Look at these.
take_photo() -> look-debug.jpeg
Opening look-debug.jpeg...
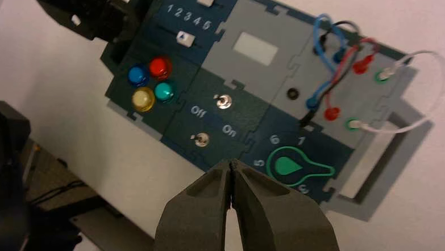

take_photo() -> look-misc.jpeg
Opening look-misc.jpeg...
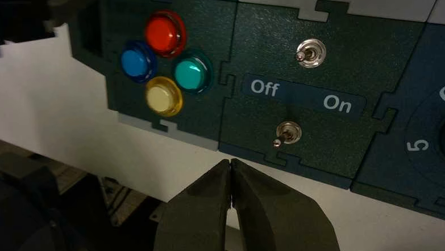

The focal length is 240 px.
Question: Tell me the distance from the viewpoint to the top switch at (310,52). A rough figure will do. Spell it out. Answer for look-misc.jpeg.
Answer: Fifteen centimetres

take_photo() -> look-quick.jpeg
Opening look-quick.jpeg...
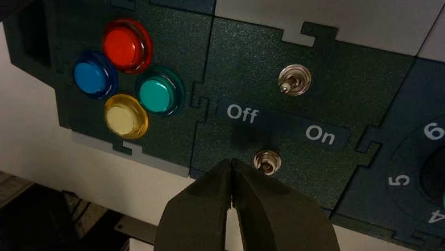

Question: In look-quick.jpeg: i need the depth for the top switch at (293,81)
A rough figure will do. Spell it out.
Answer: Thirteen centimetres

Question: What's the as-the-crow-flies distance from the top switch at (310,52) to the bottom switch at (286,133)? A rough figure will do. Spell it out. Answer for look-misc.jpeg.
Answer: Six centimetres

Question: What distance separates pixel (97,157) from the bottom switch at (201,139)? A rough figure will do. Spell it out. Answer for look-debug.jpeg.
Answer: Twenty-six centimetres

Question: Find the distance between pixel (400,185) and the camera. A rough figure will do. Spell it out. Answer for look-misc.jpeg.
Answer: Sixteen centimetres

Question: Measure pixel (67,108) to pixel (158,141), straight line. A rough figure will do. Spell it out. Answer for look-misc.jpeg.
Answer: Seventeen centimetres

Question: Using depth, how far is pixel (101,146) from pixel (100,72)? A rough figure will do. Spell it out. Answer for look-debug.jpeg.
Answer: Fourteen centimetres

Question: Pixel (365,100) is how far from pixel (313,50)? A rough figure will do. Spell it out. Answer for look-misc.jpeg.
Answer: Four centimetres

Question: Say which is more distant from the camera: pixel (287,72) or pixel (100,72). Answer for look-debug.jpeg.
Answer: Pixel (100,72)

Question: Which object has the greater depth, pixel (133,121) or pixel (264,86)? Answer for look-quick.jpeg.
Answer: Pixel (133,121)

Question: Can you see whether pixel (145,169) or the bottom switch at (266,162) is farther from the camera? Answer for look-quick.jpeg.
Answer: Pixel (145,169)

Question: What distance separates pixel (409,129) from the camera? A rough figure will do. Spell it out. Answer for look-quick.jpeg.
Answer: Thirteen centimetres

